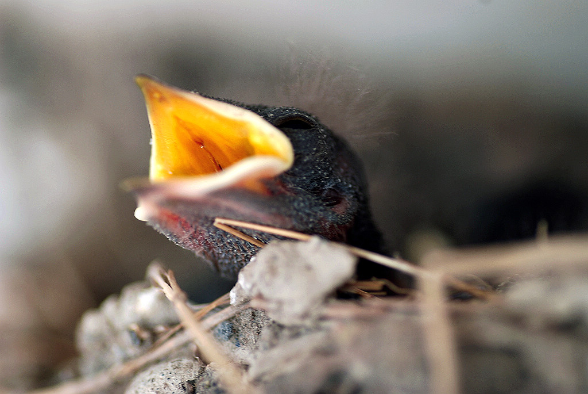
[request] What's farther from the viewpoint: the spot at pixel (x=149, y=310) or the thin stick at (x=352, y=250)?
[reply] It's the spot at pixel (x=149, y=310).
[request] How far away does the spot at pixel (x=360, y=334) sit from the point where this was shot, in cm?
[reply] It's roughly 4.3 cm from the lens.
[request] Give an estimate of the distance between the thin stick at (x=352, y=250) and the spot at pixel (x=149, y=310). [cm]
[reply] Estimated: 3.5 cm.
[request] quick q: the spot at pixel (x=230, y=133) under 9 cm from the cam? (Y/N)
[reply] Y.
